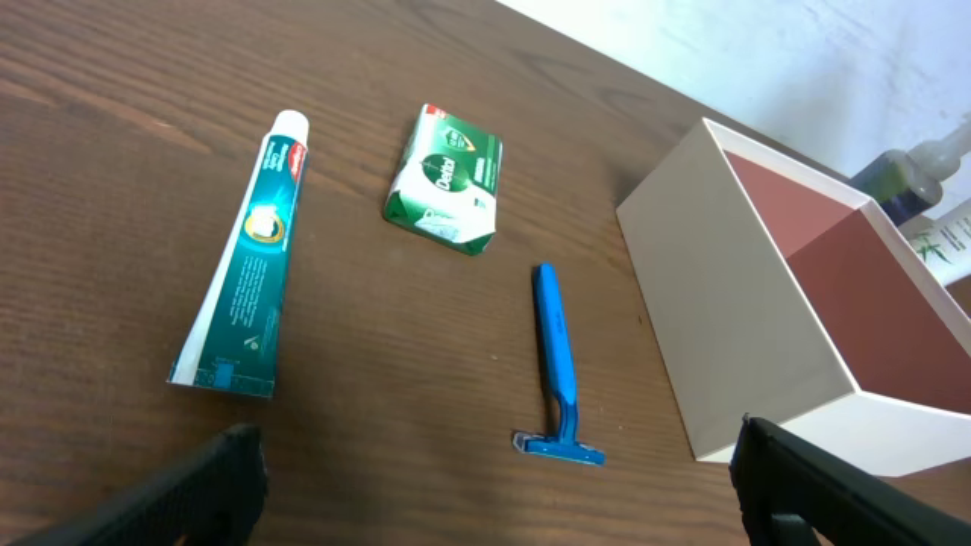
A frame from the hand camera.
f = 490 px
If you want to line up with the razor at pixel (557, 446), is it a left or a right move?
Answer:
right
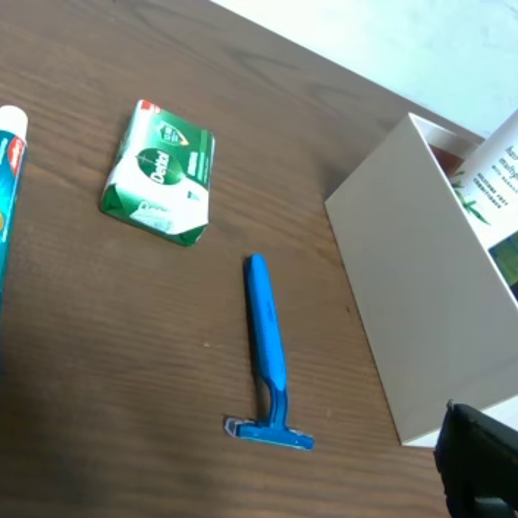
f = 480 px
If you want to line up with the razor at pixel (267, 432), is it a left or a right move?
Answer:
right
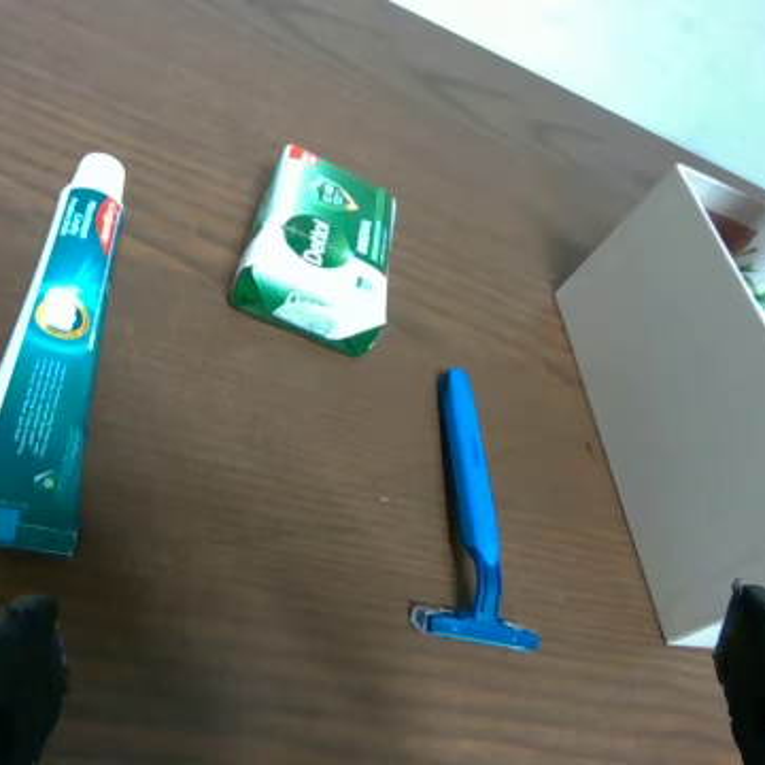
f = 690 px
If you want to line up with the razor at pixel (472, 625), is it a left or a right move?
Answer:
right
